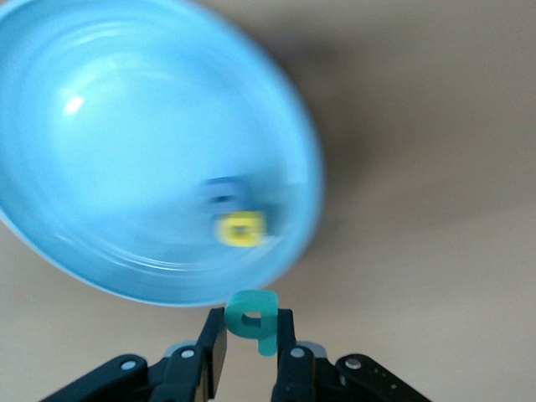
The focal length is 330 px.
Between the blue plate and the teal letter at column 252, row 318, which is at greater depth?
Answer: The blue plate
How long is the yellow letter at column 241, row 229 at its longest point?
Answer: 3 centimeters
